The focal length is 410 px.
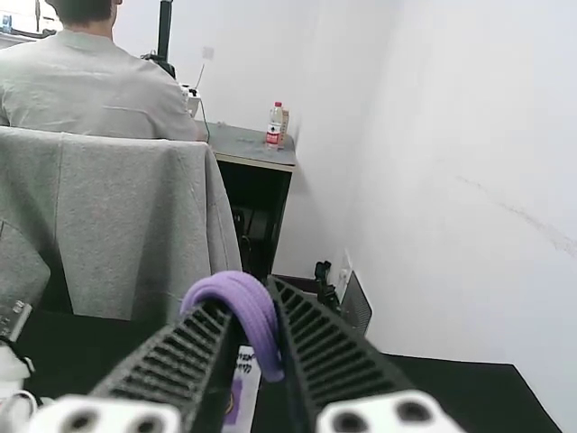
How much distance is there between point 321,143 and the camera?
1811mm

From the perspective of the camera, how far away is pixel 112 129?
0.891 meters

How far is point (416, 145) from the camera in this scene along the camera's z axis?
1.230 m

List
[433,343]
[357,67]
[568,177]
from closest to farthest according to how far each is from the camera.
[568,177] → [433,343] → [357,67]

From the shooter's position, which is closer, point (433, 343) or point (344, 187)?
point (433, 343)

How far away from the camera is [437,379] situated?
0.605 metres

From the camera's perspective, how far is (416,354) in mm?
1015

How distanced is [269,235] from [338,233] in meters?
0.367

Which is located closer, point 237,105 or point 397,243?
point 397,243

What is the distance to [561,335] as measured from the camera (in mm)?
612

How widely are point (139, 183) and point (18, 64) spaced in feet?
1.294

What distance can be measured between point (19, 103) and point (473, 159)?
97.4 cm

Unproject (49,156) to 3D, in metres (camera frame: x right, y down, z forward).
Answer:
(-0.394, -0.095, 0.691)

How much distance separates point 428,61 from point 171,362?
1.351 meters

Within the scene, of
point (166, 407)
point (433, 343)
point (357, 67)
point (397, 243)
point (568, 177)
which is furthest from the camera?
point (357, 67)

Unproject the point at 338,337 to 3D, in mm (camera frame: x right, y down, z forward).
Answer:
(13, 30, 98)

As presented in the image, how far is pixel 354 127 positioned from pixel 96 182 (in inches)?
49.87

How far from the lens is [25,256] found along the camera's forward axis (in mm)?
732

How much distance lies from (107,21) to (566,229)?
40.54 inches

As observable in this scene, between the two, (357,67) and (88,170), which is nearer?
(88,170)

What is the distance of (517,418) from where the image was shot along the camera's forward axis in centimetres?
56.1

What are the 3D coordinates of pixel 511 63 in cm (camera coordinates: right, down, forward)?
(47.5, -31.0, 84.9)

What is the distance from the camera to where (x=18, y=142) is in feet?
2.211
